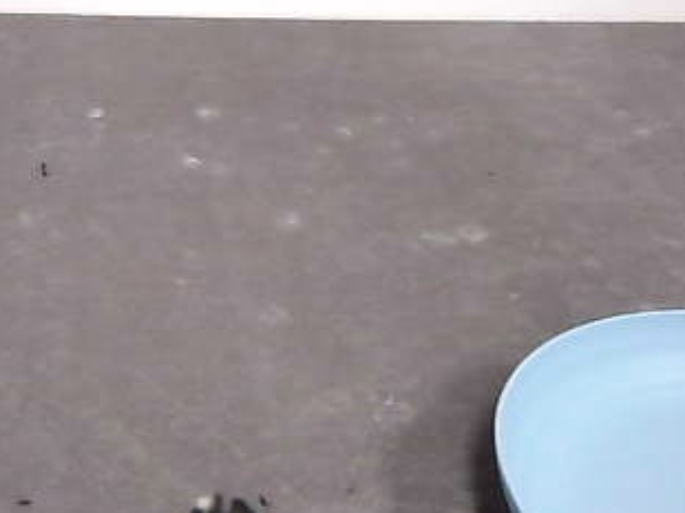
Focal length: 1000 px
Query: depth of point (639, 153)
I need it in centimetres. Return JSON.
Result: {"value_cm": 60.1}
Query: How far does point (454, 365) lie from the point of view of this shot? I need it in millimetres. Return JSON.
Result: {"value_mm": 382}
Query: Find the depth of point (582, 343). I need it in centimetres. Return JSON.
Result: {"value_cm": 36.2}
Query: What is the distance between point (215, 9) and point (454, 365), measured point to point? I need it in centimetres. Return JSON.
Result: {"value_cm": 46.5}
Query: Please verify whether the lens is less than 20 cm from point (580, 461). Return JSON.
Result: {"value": false}
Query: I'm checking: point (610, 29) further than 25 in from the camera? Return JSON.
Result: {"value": true}
